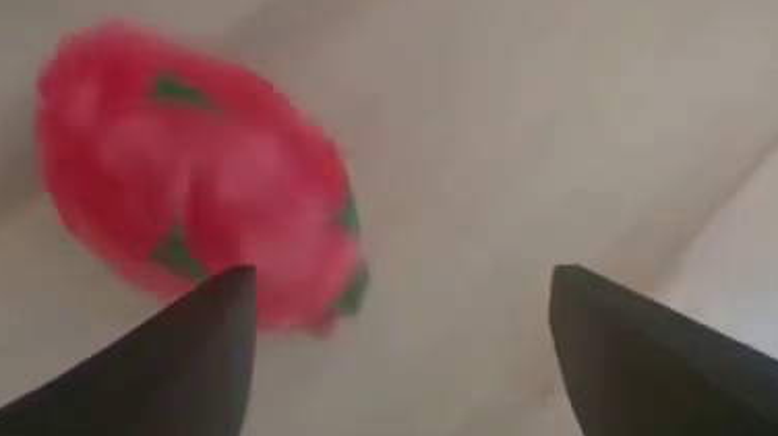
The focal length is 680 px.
Input: what sideways move puts the gripper in line with the red strawberry-like toy at pixel x=197, y=184? Answer in a sentence.
Output: The left/right gap between the gripper fingers and the red strawberry-like toy at pixel x=197, y=184 measures 3.8 cm to the left.
Input: How far away from the viewer does the red strawberry-like toy at pixel x=197, y=184 sit? Answer in a sentence.
Output: The camera sees the red strawberry-like toy at pixel x=197, y=184 at a depth of 12.1 cm.
Input: In the end effector's frame, where vertically is the red strawberry-like toy at pixel x=197, y=184 compared with the gripper's line of pointing? Answer in a sentence.
Output: Aligning the fingers with the red strawberry-like toy at pixel x=197, y=184, as seen in the wrist camera, takes a vertical move of 1.1 cm up.
